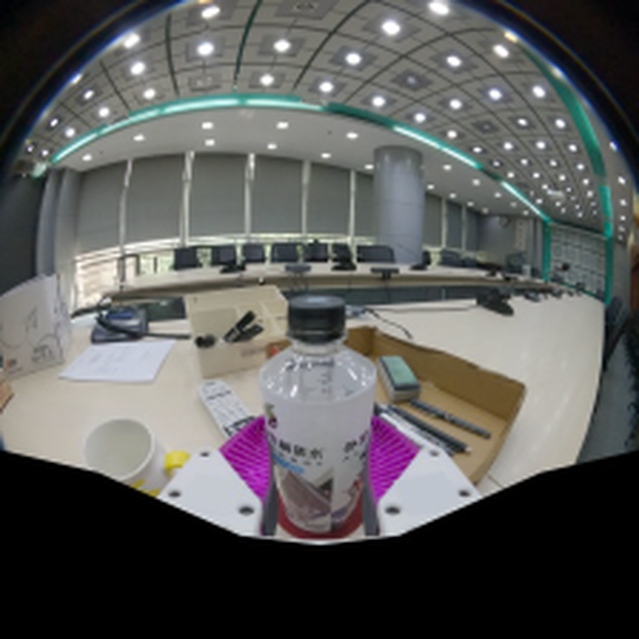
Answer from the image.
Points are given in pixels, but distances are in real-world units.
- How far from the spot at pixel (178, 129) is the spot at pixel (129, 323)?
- Looks like 4054 millimetres.
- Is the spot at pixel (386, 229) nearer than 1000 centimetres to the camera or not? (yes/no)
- yes
